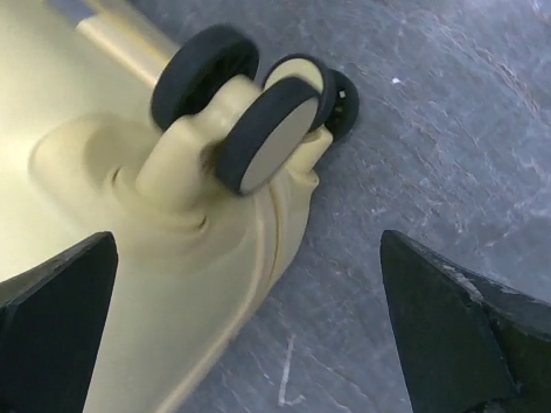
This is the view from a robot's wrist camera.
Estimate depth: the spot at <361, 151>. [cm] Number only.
33.9

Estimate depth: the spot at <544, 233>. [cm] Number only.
30.1

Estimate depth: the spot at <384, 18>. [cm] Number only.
31.6

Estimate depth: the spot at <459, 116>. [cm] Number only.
30.9

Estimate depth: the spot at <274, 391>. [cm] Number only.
40.5

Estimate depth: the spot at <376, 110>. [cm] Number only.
32.9

